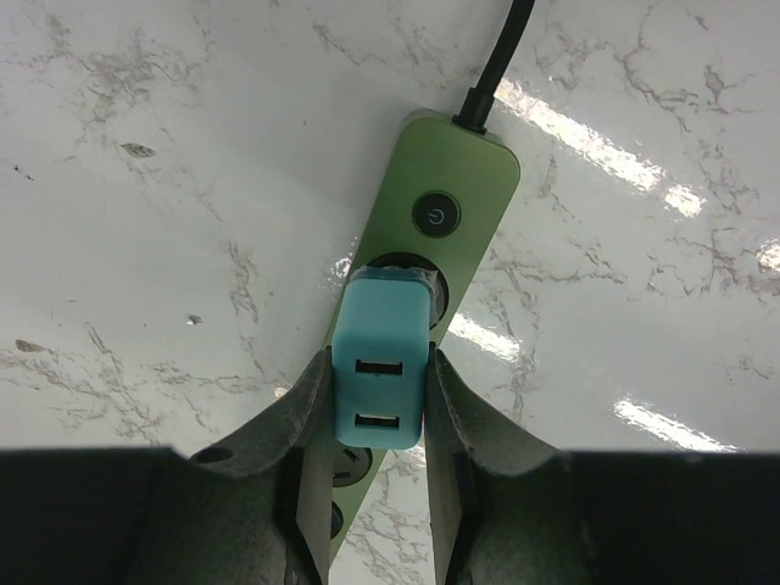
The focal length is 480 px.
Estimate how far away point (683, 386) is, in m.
0.229
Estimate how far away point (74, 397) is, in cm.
25.7
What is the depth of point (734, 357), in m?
0.221
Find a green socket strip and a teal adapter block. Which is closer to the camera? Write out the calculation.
Green socket strip: pixel (461, 165), depth ≈ 16.4 cm
Teal adapter block: pixel (380, 335), depth ≈ 12.5 cm
Depths: 12.5 < 16.4
Closer: teal adapter block
